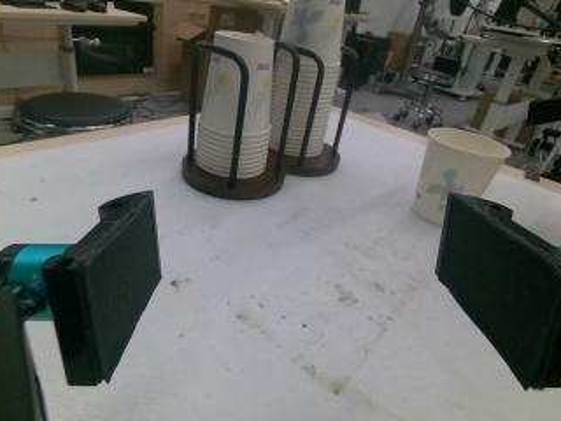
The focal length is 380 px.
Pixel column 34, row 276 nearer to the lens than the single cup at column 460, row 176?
yes
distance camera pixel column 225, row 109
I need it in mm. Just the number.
337
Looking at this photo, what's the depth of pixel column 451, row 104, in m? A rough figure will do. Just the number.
4.02
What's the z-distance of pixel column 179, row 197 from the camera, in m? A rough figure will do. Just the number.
0.35
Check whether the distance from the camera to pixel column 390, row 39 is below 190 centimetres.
no
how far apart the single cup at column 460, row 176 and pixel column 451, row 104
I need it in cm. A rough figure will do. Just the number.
415
